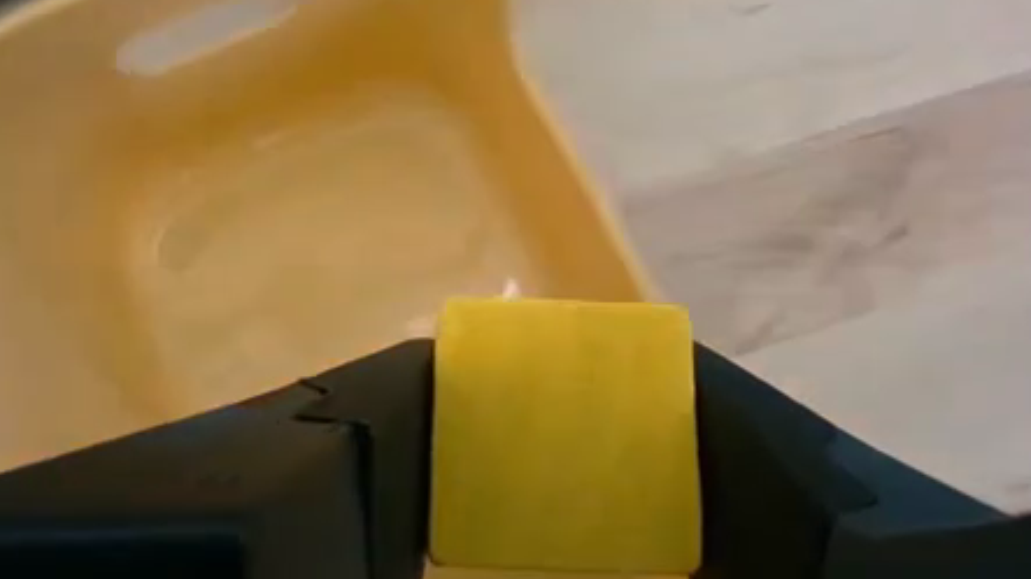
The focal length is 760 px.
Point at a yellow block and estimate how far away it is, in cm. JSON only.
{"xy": [566, 431], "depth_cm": 9.2}
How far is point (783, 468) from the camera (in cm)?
6.7
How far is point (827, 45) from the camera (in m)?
0.188
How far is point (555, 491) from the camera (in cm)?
9.0
